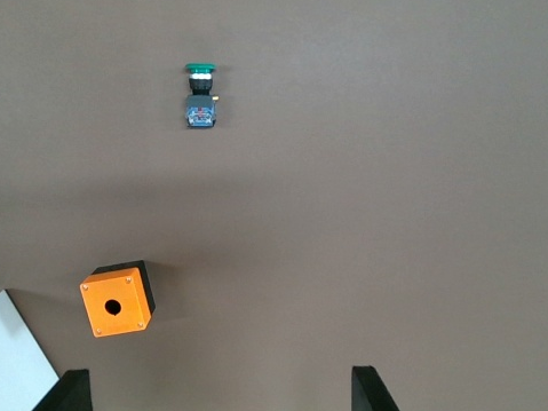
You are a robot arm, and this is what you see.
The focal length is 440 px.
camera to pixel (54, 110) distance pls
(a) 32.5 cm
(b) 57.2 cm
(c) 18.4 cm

b

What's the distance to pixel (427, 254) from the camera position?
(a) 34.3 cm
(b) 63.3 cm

b

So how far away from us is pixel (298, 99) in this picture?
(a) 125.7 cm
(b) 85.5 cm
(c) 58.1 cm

c

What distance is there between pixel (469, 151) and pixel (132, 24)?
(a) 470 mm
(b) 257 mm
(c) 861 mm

a

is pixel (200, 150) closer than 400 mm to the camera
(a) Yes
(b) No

b

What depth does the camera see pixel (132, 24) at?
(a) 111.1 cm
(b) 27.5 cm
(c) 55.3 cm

c

